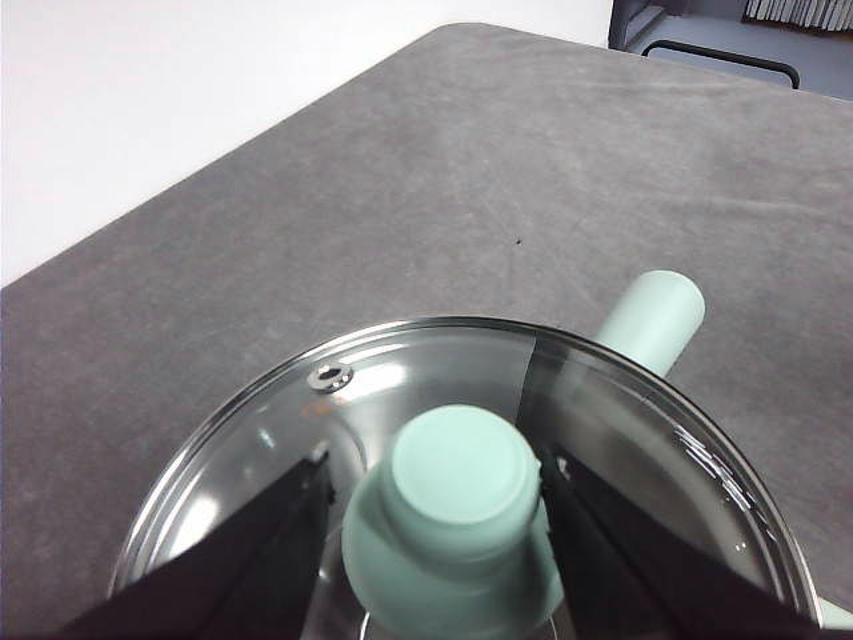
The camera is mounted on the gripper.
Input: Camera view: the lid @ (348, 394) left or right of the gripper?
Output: I'd say left.
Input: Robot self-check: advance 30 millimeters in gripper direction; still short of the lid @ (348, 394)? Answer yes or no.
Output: Yes
